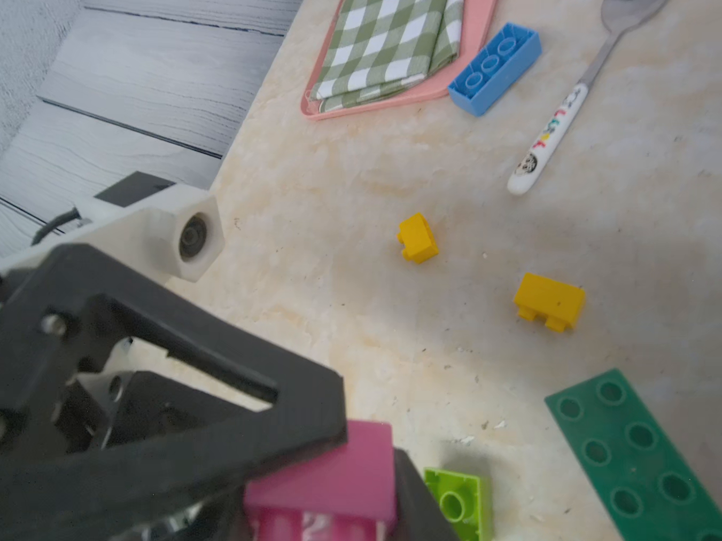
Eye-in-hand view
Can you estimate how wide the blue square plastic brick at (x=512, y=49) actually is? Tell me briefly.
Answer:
Looks like 3.6 cm.
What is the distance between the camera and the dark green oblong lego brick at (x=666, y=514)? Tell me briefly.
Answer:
Roughly 12.3 cm.
